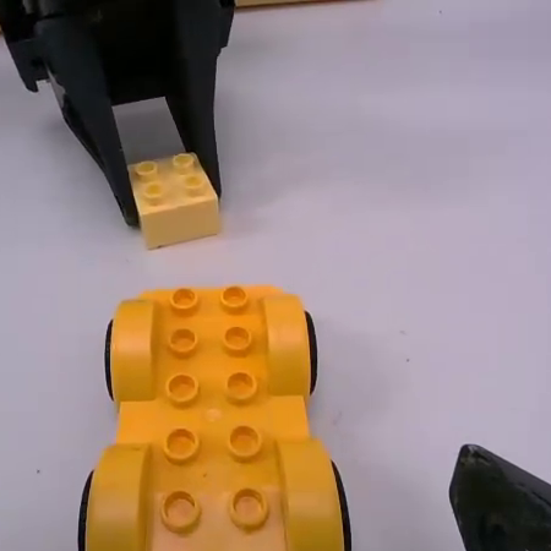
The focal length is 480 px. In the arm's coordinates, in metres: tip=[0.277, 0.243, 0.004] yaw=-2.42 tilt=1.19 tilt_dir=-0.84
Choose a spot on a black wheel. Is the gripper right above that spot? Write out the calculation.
Black wheel: at (349, 539)
Where the gripper would land: (221, 513)
Gap right in the image ≈ 0.029 m
Gap up in the image ≈ -0.005 m
Image right, in the arm's axes = (cos(yaw), sin(yaw)) = (cos(-2.42), sin(-2.42)) = (-0.751, -0.661)
Image up, in the arm's axes = (-sin(yaw), cos(yaw)) = (0.661, -0.751)
Move = gap right × image right + gap up × image up = 0.029 × (-0.751, -0.661) + (-0.005) × (0.661, -0.751) = (-0.025, -0.015) m
Goal = tip + move = (0.277, 0.243) + (-0.025, -0.015) = (0.252, 0.228) m
Distance to move = √((-0.025)² + (-0.015)²) = 0.029 m
Lined up (within 0.02 m)? 0.029 ≥ 0.02, so no
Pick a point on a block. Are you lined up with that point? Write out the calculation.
Block: at (178, 202)
Where the gripper would land: (221, 513)
Gap right in the image ≈ -0.017 m
Gap up in the image ≈ 0.120 m
Image right, in the arm's axes = (cos(yaw), sin(yaw)) = (cos(-2.42), sin(-2.42)) = (-0.751, -0.661)
Image up, in the arm's axes = (-sin(yaw), cos(yaw)) = (0.661, -0.751)
Move = gap right × image right + gap up × image up = -0.017 × (-0.751, -0.661) + 0.120 × (0.661, -0.751) = (0.092, -0.079) m
Goal = tip + move = (0.277, 0.243) + (0.092, -0.079) = (0.369, 0.164) m
Distance to move = √(0.092² + (-0.079)²) = 0.121 m
Lined up (within 0.02 m)? 0.121 ≥ 0.02, so no
